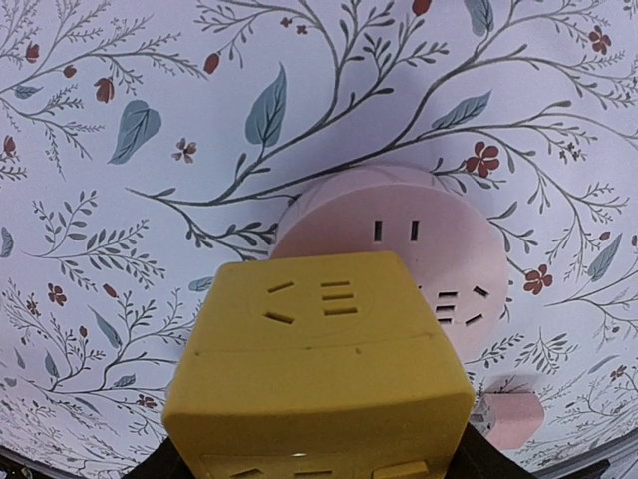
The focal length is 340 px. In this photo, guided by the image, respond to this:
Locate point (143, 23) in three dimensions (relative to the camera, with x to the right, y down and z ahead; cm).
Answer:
(-7.4, -8.9, 10.9)

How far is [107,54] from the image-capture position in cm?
11.3

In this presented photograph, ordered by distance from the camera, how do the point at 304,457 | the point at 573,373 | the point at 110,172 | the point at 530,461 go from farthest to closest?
1. the point at 530,461
2. the point at 573,373
3. the point at 110,172
4. the point at 304,457

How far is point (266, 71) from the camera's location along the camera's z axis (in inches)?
4.68

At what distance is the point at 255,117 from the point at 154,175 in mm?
52

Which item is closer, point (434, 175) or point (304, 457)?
point (304, 457)

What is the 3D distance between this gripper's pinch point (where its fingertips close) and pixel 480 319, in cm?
7.0

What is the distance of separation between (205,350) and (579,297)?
20.0cm

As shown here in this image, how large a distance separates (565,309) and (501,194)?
0.093m

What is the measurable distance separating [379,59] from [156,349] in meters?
0.189

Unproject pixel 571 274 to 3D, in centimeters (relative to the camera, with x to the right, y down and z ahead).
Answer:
(13.9, 2.1, 15.3)

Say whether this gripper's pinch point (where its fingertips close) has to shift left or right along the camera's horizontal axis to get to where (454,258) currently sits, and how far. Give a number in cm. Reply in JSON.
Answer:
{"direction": "right", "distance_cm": 4.5}

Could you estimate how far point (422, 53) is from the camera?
0.376 ft

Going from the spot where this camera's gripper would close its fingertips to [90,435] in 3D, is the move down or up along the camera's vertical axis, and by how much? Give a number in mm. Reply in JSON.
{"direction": "down", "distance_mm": 133}

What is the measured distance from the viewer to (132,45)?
11.2cm

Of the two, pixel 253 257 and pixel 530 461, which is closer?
pixel 253 257

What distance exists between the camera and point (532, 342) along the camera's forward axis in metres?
0.172

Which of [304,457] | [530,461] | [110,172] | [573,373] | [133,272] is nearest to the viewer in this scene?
[304,457]

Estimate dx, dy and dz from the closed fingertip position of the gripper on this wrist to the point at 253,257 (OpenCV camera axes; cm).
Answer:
(-3.1, -4.4, 5.8)

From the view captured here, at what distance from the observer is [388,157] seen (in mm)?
132

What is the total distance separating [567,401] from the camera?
0.656 feet

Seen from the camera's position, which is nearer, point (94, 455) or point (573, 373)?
point (573, 373)

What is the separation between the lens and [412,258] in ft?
0.368

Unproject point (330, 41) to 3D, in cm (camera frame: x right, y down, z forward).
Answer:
(0.4, -7.4, 11.4)

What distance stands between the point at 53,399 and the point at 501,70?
39.0cm

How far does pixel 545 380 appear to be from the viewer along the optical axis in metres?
0.187

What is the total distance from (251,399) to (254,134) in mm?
102
